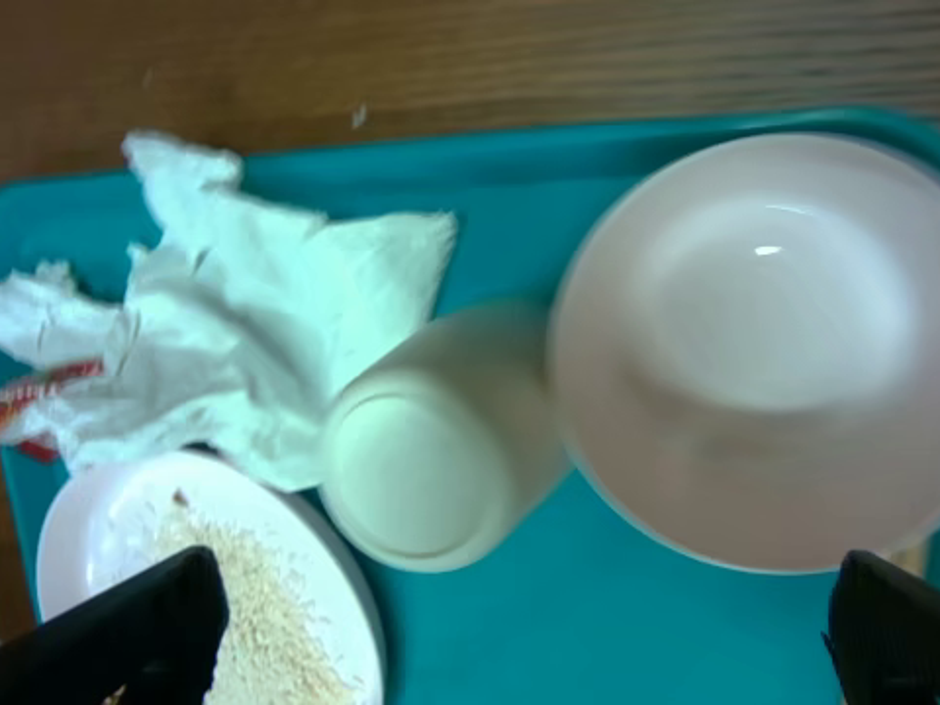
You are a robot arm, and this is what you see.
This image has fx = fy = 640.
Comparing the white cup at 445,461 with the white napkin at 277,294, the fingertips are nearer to the white cup.
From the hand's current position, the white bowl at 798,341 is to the right.
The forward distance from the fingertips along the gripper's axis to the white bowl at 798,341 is 12 cm.
